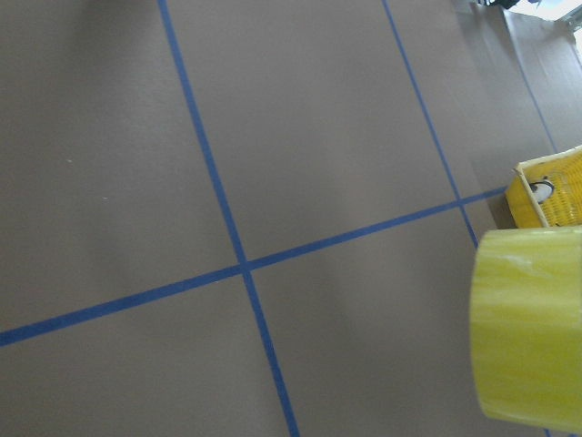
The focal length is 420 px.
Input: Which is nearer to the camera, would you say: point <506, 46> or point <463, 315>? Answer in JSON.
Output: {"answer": "point <463, 315>"}
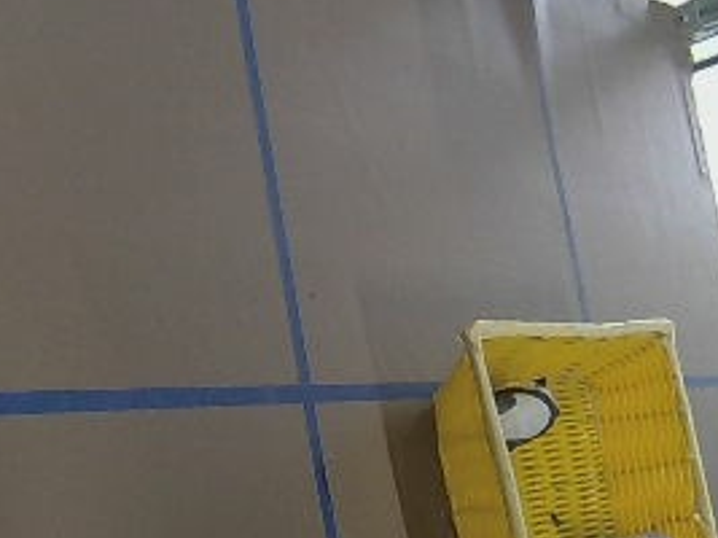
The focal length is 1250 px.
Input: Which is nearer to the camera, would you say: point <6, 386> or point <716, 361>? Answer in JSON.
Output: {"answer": "point <6, 386>"}
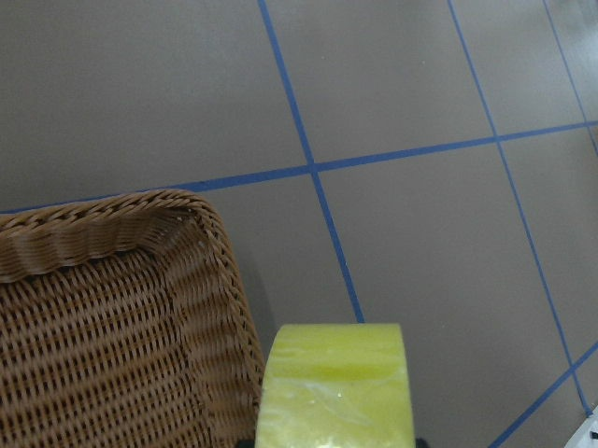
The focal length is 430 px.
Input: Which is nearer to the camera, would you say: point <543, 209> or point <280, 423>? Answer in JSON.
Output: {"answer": "point <280, 423>"}
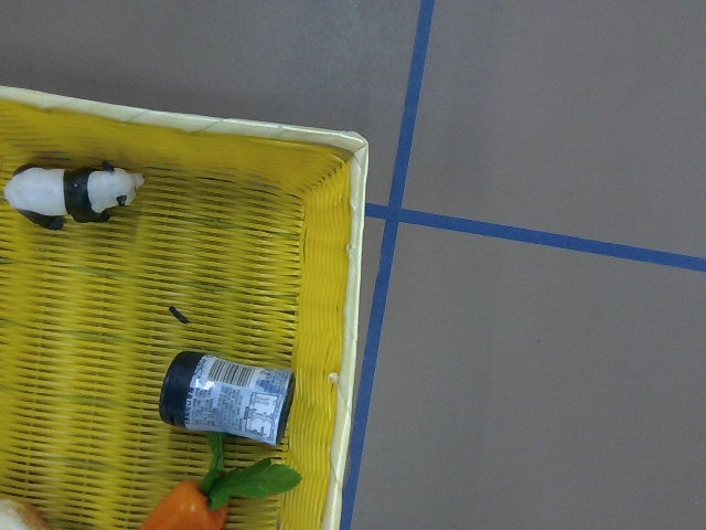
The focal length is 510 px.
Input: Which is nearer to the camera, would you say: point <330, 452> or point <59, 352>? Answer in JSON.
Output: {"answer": "point <330, 452>"}
